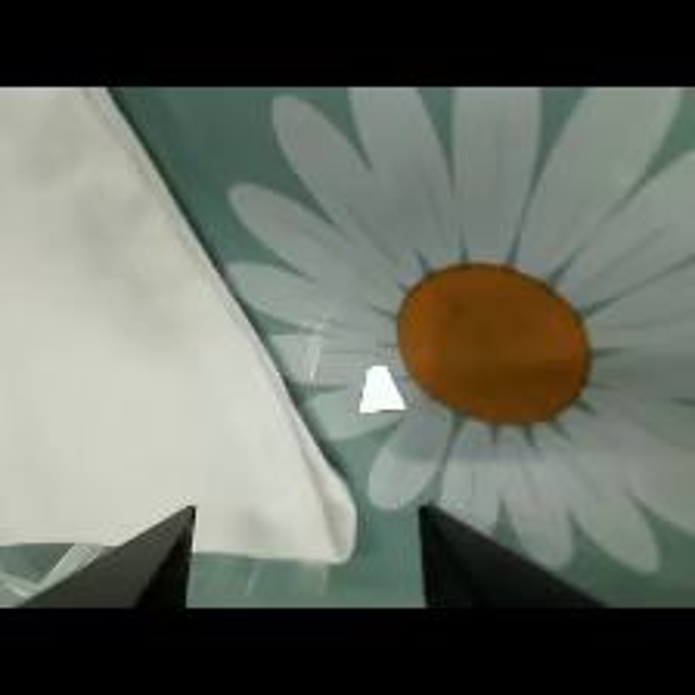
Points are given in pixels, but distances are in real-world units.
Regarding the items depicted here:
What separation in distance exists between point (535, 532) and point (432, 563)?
2.7 centimetres

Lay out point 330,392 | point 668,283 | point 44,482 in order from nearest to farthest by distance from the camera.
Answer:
point 668,283 → point 330,392 → point 44,482

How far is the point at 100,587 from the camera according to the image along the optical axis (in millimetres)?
138

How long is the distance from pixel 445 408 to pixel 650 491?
0.151 feet

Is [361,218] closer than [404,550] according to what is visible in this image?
Yes

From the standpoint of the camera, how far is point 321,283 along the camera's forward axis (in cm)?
15.9

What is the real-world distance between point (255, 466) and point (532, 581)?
87 millimetres

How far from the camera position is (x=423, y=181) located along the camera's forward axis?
0.134 m

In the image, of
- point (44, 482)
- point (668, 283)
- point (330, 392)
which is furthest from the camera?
point (44, 482)

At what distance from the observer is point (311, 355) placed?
0.568 feet

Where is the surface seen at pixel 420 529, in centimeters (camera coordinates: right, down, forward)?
(3.2, 3.9, 19.3)

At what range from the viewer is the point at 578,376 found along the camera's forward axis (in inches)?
5.62

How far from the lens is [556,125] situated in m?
0.119

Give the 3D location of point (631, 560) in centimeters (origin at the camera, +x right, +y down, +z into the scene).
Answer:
(7.6, 4.0, 16.5)

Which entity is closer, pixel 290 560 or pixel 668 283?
pixel 668 283

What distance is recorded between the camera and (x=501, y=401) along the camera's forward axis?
15.5 cm

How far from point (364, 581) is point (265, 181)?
0.423ft

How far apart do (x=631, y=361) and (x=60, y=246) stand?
0.142 meters

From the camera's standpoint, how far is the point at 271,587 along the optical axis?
0.804 feet

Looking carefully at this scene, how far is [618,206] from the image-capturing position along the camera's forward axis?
0.397ft

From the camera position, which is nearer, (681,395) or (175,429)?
(681,395)

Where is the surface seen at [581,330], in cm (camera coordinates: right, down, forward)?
(5.4, -1.1, 13.7)
